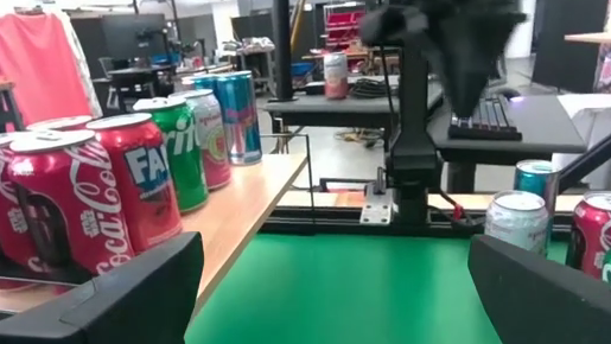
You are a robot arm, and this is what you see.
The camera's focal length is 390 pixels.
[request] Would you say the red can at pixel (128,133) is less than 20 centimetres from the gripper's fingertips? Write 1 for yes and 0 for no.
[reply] 0
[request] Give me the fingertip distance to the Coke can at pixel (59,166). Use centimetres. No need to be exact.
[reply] 23 centimetres
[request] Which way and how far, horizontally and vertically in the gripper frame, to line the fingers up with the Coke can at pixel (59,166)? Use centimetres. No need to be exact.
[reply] left: 17 centimetres, down: 2 centimetres
